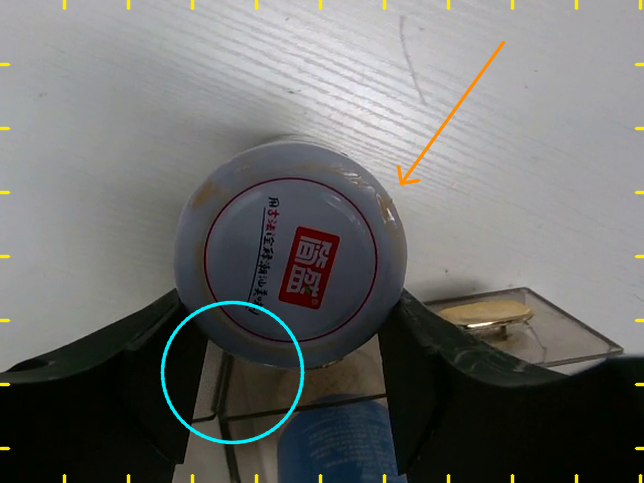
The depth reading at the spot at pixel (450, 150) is 20.8cm.
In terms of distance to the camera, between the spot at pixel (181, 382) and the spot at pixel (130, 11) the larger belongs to the spot at pixel (130, 11).
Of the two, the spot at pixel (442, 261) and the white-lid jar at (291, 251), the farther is the spot at pixel (442, 261).
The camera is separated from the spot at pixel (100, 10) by 17.5cm.
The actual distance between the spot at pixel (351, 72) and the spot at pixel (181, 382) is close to 14.8cm.
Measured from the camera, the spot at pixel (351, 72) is 19.4cm away.
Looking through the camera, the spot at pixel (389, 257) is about 11.8cm away.
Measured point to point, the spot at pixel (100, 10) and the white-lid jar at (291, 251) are 14.3cm apart.
